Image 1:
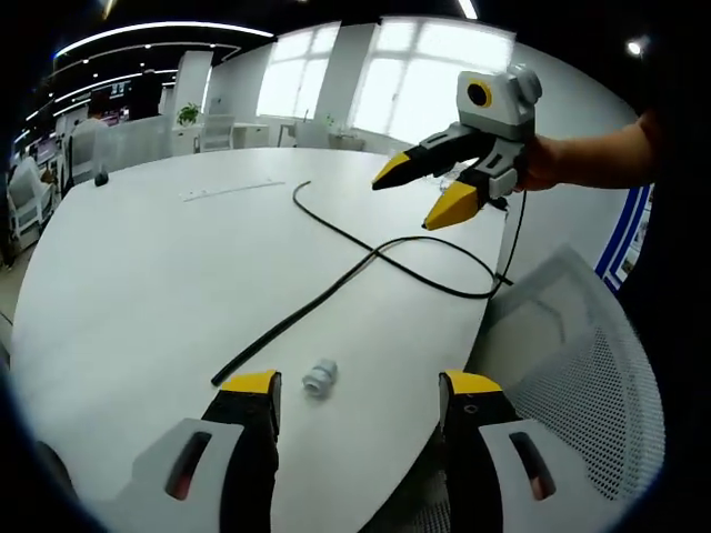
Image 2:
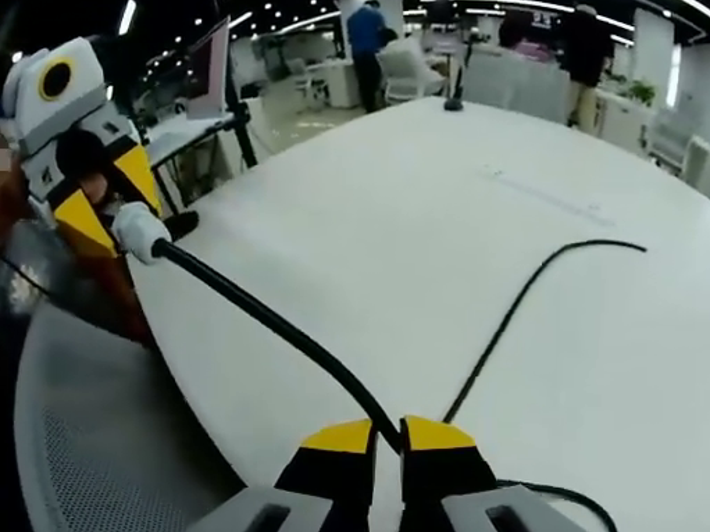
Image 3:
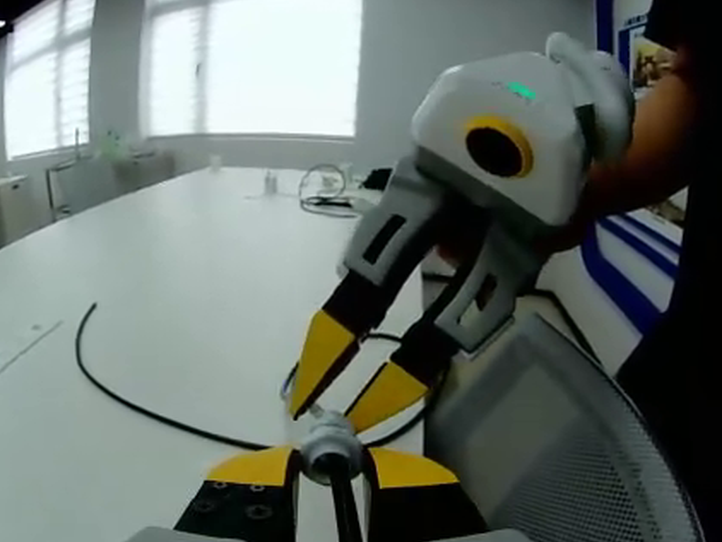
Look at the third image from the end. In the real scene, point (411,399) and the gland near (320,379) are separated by 9 cm, point to point.
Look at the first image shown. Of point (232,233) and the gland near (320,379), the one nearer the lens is the gland near (320,379).
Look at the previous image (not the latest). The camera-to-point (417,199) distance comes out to 45 cm.
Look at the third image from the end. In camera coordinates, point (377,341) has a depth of 24 cm.
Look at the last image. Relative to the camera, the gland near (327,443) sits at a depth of 11 cm.
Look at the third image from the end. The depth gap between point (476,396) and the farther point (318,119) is 285 cm.
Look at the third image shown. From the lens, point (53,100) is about 239 cm away.
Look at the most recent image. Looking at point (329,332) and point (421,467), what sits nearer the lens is point (421,467).
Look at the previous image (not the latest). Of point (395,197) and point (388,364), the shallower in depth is point (388,364).
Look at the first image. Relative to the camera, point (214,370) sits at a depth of 16 cm.
